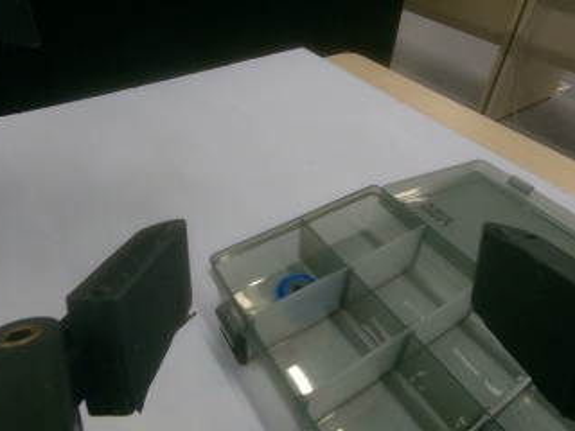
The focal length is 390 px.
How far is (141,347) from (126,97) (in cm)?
46.0

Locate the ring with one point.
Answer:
(290, 286)

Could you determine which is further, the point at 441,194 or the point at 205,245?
the point at 441,194

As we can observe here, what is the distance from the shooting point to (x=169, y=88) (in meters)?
0.47

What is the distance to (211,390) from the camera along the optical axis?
0.21 metres

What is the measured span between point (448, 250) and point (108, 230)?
0.24 m

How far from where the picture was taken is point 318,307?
230 mm

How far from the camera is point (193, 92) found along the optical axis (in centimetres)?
47.1

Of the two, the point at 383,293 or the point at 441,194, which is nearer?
the point at 383,293

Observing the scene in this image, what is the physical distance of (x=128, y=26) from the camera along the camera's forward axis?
0.69 m

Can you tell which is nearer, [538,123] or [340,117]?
[340,117]

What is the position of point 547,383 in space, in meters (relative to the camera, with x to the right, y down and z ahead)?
(0.049, 0.031, 0.071)

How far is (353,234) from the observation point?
11.57 inches

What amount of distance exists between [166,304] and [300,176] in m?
0.29

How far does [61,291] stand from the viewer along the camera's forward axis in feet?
0.84

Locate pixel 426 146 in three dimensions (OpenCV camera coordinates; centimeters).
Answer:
(14.1, -7.0, 39.1)

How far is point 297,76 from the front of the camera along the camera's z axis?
19.91 inches

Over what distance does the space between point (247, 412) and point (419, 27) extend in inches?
113.60
